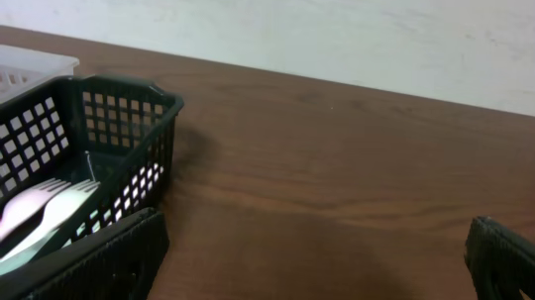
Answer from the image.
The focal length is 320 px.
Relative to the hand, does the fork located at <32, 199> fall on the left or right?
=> Left.
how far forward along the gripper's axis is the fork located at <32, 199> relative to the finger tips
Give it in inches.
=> 5.7 inches.
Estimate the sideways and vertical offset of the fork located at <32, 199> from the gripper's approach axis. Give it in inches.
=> Left 9.4 inches, then down 4.0 inches.
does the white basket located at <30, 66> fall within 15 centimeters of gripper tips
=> No.
